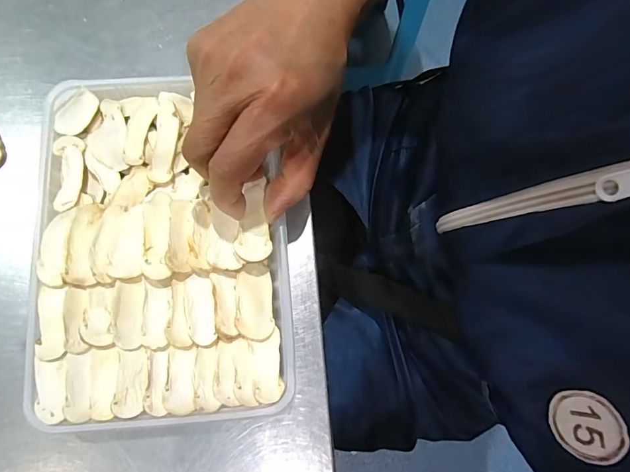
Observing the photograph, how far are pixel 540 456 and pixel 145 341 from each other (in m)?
0.22

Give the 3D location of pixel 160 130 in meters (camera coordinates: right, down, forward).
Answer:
(-0.110, -0.074, 0.264)

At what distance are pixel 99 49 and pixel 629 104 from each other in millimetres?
338

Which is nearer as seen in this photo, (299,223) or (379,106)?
(299,223)

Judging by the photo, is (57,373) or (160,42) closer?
(57,373)

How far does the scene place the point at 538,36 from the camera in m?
0.20

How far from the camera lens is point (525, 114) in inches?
7.68

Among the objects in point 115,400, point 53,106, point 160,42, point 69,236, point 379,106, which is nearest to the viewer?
point 115,400

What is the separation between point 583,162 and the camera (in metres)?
0.17

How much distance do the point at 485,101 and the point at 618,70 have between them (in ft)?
0.19

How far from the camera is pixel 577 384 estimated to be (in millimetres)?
185

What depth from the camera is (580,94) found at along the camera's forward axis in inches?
6.93

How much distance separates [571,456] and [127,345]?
23.3 centimetres

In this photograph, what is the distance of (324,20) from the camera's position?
21.2 centimetres

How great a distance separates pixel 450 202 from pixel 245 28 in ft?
0.49

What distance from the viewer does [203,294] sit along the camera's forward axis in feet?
0.76

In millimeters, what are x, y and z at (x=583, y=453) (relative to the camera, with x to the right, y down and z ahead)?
(119, 98, 181)

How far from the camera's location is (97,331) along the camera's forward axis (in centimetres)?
21.4

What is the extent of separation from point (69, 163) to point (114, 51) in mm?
111

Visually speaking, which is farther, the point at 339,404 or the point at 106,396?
the point at 339,404

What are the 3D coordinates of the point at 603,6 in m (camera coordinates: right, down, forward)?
(0.120, -0.096, 0.180)

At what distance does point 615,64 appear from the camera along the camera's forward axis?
0.17 m

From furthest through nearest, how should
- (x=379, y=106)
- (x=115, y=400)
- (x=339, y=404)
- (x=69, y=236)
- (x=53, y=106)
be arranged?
(x=379, y=106), (x=339, y=404), (x=53, y=106), (x=69, y=236), (x=115, y=400)
